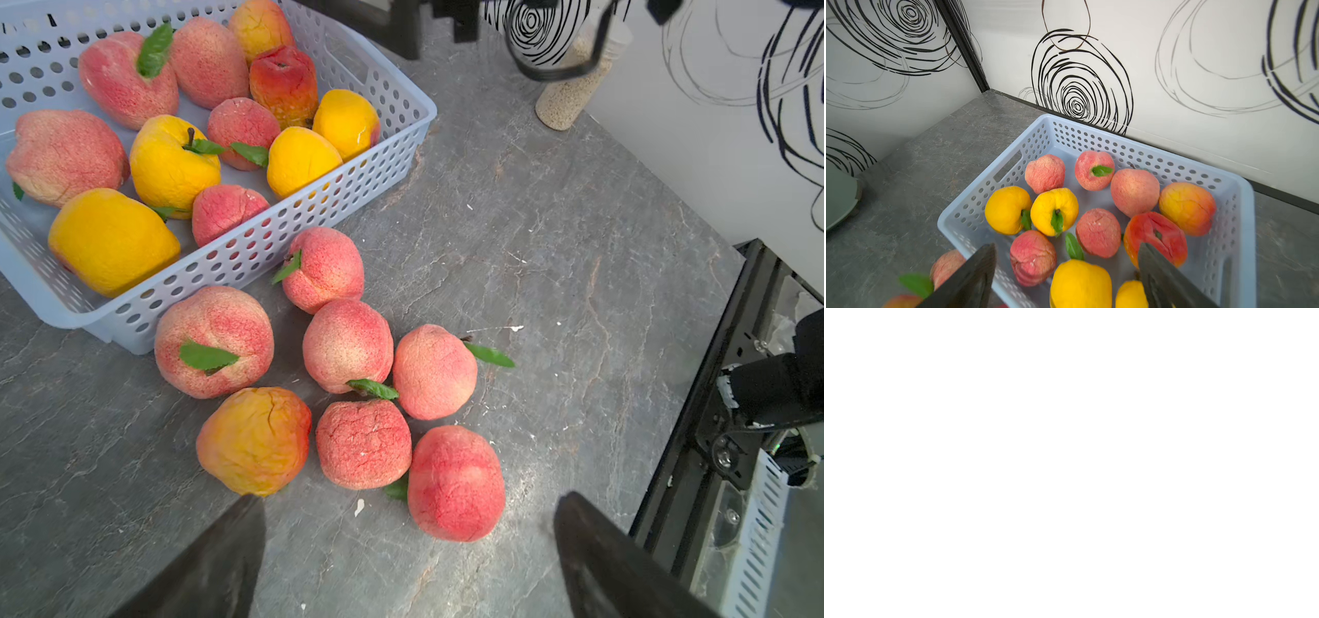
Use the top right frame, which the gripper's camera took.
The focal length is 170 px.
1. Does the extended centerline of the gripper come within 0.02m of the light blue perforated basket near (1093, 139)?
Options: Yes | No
No
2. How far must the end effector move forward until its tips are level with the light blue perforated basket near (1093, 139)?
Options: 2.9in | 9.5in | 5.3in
9.5in
